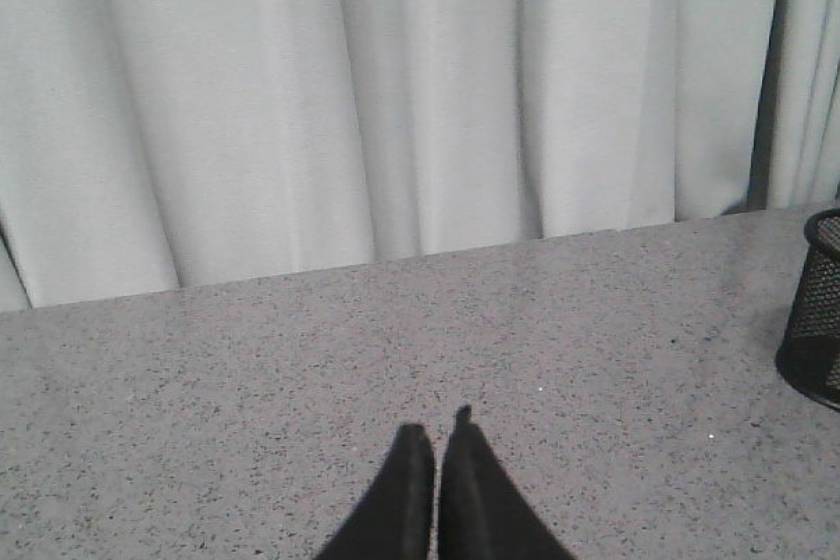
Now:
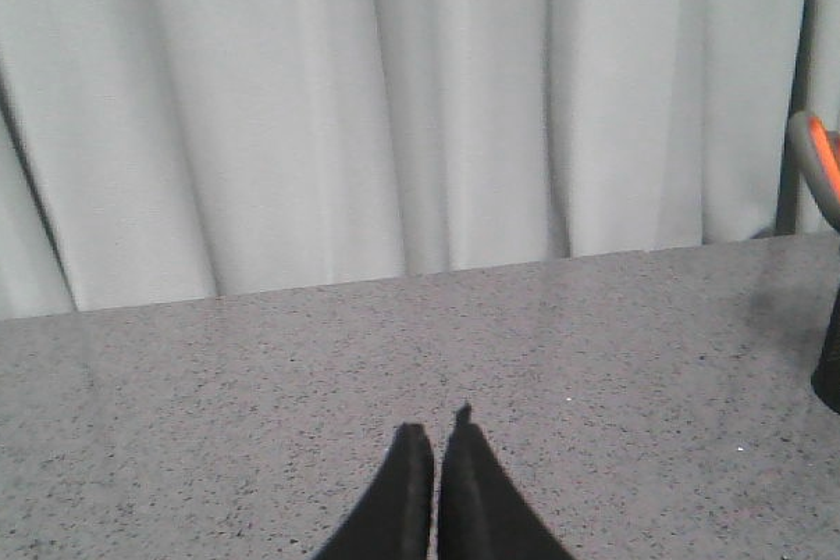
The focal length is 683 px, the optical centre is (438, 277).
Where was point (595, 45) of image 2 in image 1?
[563, 20]
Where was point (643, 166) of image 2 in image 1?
[613, 144]
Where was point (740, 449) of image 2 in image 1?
[711, 436]
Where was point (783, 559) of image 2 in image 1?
[753, 550]
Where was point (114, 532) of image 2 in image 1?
[71, 549]
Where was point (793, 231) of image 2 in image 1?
[764, 206]
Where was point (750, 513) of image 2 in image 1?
[720, 503]
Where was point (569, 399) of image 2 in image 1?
[541, 389]
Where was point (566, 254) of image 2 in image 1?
[539, 234]
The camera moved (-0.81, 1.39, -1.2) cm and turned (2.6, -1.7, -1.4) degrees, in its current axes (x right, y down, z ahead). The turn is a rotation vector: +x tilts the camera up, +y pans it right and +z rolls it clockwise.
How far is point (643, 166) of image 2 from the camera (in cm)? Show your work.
Same point in image 1: (613, 144)
Lens distortion: small
With the camera's turn undone = (613, 144) rotated by (-2.6, 1.7, 1.4) degrees = (636, 180)
Shift in y = 180 - 166 = 14 px
Pixels from centre = 180 - 277 = -97 px
Depth = (focal length * move down - pixels from centre * move ahead) / shift = (683 * 1.39 - (-97) * (-1.2)) / 14 = (949.37 - 116.4) / 14 = 832.97 / 14 = 59.5 cm
